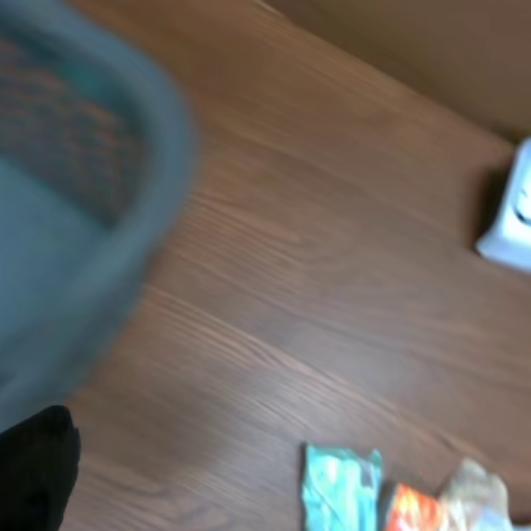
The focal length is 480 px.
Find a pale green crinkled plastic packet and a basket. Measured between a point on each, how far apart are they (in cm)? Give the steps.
Pale green crinkled plastic packet: at (344, 474), depth ≈ 45.3 cm
Basket: at (12, 137), depth ≈ 39.1 cm
Offset across the image ≈ 41.1 cm
Depth offset = 45.3 − 39.1 = 6.2 cm
Total distance = √(offset across the image² + depth offset²) = √(41.1² + 6.2²) = 41.6 cm
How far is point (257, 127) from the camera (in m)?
0.561
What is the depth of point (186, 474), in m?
0.449
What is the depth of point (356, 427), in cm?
49.1
